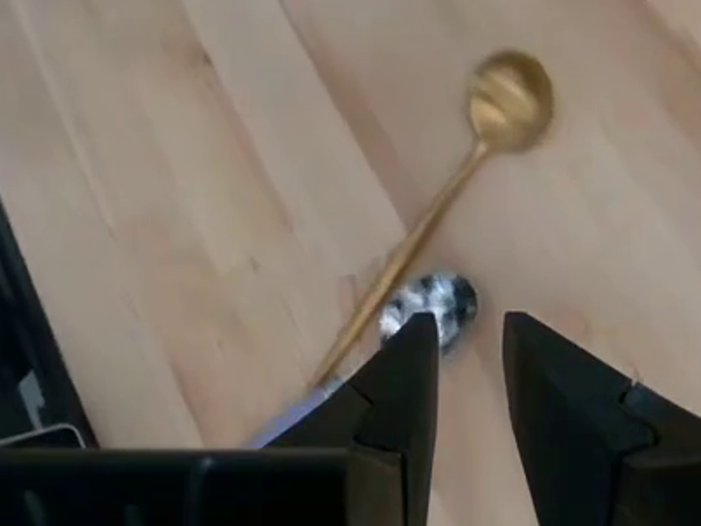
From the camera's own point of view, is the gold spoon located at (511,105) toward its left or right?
right

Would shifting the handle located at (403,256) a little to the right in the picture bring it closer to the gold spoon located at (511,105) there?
yes

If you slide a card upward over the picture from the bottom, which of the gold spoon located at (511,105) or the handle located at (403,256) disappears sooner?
the handle

